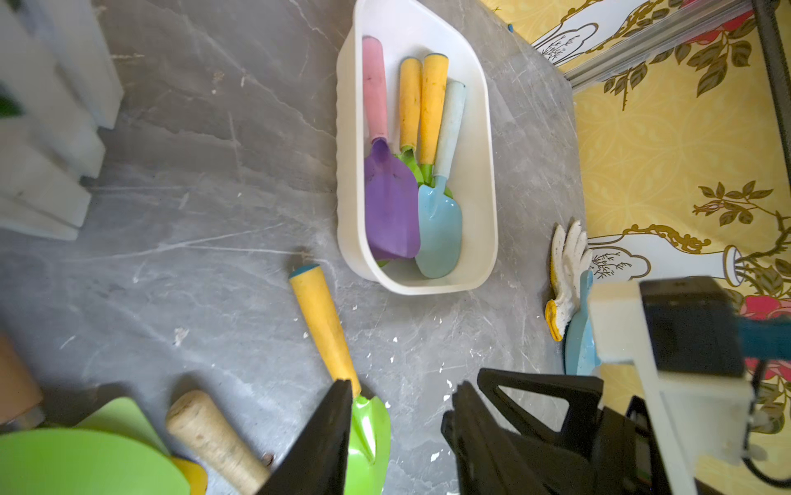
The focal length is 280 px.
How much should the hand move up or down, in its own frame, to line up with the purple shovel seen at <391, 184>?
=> 2.1 centimetres up
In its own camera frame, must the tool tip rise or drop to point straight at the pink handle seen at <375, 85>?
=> Up
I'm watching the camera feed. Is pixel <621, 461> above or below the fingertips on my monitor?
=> Below
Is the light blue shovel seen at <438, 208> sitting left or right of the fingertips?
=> Right
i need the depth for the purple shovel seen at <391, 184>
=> About 23.8 centimetres
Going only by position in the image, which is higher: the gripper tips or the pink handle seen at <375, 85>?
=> The pink handle seen at <375, 85>
